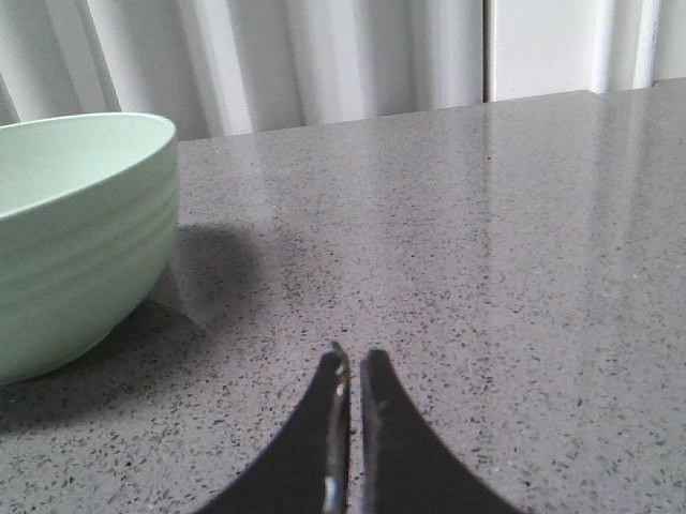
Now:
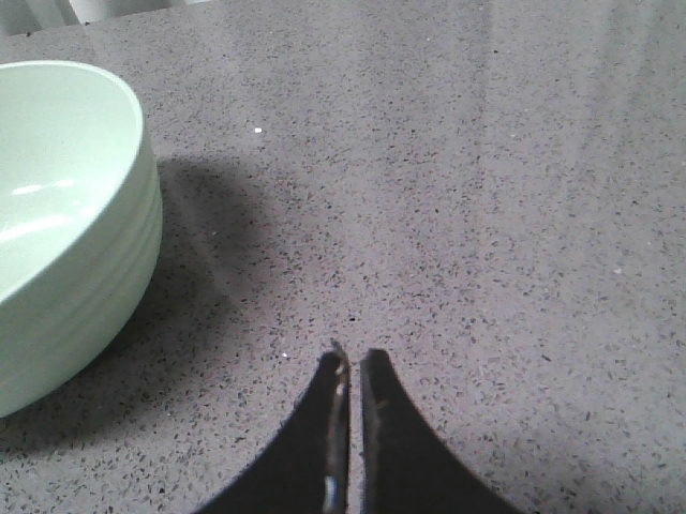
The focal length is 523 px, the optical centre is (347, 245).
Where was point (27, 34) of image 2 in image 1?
hidden
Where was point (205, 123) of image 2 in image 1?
[227, 203]
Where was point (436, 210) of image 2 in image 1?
[432, 255]
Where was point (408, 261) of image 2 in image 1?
[403, 289]
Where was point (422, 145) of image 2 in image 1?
[421, 214]
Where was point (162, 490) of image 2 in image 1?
[129, 464]
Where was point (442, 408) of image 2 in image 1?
[428, 397]
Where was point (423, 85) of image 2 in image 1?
[424, 178]
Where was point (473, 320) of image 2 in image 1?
[463, 330]
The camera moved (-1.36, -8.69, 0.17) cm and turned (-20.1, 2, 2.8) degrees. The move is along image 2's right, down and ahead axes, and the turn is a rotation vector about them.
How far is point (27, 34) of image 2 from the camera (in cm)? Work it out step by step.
Same point in image 1: hidden, so can't triangulate
Depth: about 57.2 cm
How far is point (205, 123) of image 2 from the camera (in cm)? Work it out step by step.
Same point in image 1: (227, 203)
Lens distortion: small
Without the rotation = (227, 203) rotated by (20.1, -2, -2.8) degrees = (188, 11)
Shift in y = 11 - 123 = -112 px
Pixels from centre = 11 - 245 = -234 px
Depth = (focal length * move down - pixels from centre * move ahead) / shift = (523 * (-8.69) - (-234) * 0.17) / (-112) = (-4544.87 - (-39.78)) / (-112) = -4505.09 / (-112) = 40.2 cm
